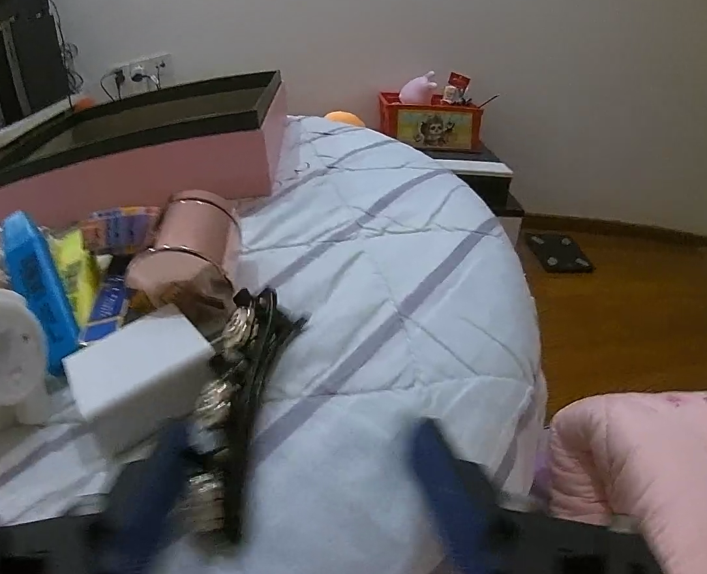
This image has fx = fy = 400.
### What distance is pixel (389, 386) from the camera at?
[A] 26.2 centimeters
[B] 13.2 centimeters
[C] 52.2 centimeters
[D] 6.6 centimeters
B

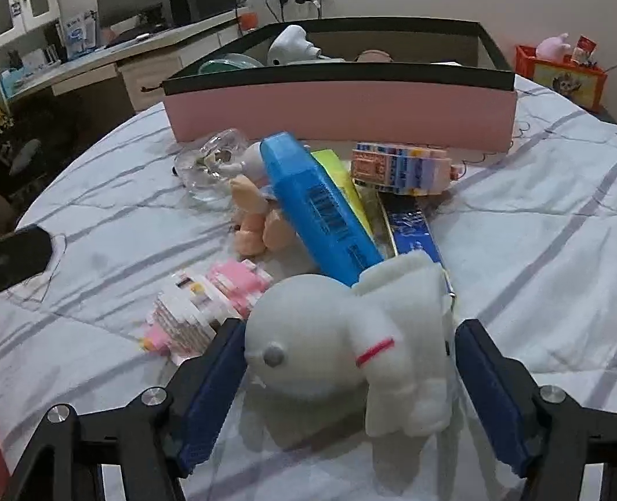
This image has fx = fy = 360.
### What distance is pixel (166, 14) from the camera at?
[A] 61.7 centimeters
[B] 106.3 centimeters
B

